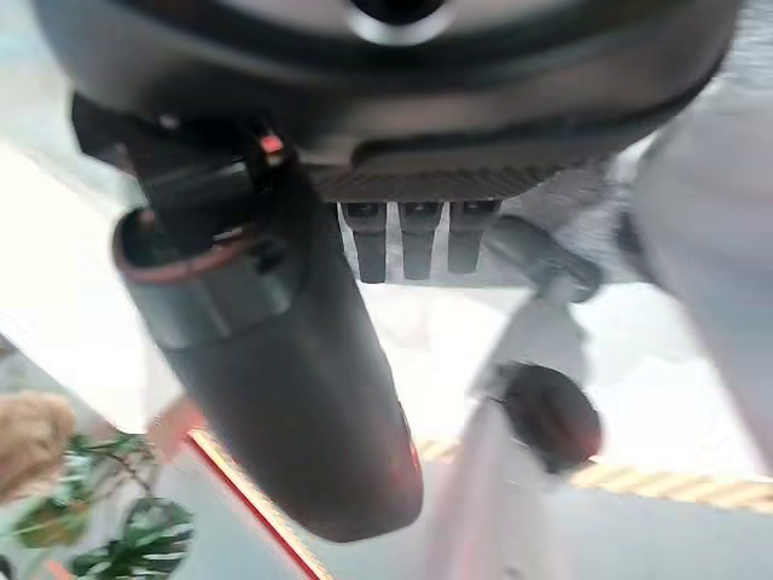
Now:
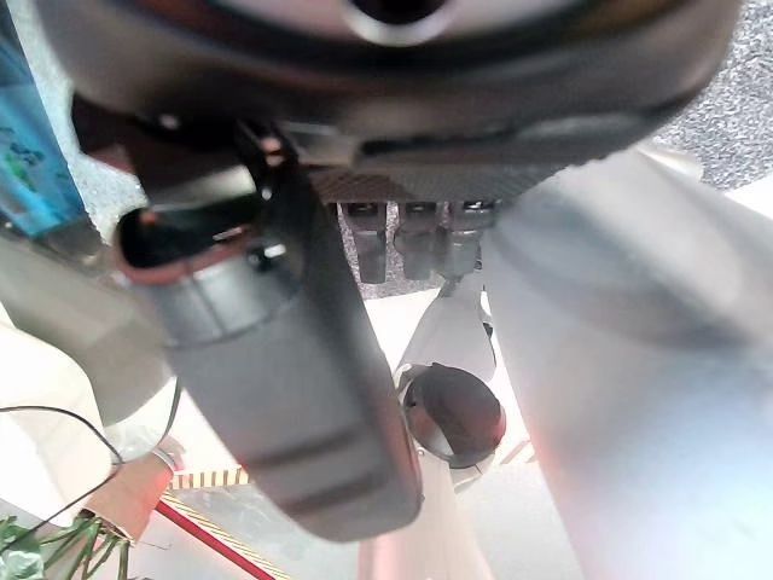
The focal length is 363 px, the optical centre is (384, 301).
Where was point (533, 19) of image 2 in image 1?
on the gripper
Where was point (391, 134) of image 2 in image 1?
on the gripper
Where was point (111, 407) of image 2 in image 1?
hidden
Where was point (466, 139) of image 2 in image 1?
on the gripper
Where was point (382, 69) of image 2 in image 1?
on the gripper
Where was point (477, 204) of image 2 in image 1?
on the gripper
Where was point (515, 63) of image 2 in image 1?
on the gripper
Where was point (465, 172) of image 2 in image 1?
on the gripper
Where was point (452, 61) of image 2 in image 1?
on the gripper
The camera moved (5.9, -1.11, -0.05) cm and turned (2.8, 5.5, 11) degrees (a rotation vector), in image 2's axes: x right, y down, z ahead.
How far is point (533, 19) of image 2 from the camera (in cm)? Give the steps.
In image 1: it moves with the camera, so can't triangulate
Estimated depth ≈ 4.4 cm
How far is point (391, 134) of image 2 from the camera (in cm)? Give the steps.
In image 1: it moves with the camera, so can't triangulate
Estimated depth ≈ 5.5 cm
